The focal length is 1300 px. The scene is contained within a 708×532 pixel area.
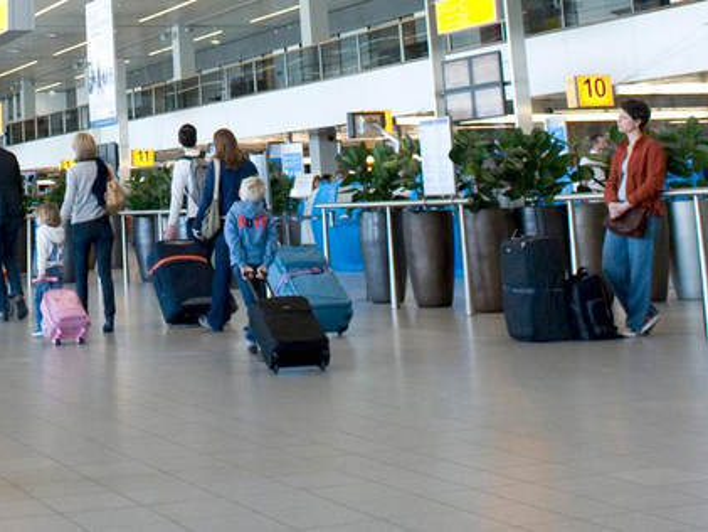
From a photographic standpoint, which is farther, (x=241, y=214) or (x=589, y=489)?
(x=241, y=214)

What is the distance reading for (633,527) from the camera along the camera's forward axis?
2.91 m

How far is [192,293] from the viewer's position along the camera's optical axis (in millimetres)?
8493

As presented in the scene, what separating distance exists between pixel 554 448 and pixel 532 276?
356cm

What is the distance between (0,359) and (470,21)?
10502 millimetres

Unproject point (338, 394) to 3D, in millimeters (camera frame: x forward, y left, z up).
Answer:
(5278, 67, -514)

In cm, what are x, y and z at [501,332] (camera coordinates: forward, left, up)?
(808, -86, -40)

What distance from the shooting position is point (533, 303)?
292 inches

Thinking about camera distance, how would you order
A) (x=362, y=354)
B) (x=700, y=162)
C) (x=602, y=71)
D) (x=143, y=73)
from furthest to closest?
(x=143, y=73) > (x=602, y=71) > (x=700, y=162) > (x=362, y=354)

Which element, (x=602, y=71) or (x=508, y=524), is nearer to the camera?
(x=508, y=524)

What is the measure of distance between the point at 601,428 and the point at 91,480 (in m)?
1.72

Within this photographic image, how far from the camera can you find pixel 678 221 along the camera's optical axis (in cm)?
1121

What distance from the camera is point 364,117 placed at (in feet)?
78.6

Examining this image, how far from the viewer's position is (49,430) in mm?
4329

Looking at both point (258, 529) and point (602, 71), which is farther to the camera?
point (602, 71)

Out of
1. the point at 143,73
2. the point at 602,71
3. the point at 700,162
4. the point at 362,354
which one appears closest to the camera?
the point at 362,354

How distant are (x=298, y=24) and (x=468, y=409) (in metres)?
31.0

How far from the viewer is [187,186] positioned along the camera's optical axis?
8.25 metres

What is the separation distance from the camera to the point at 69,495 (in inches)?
127

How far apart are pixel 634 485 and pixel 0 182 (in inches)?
235

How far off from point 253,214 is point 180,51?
26.3 metres

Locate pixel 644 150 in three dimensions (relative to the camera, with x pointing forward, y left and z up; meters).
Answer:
(7.54, -1.55, 0.63)

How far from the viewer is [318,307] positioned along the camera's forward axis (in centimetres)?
774
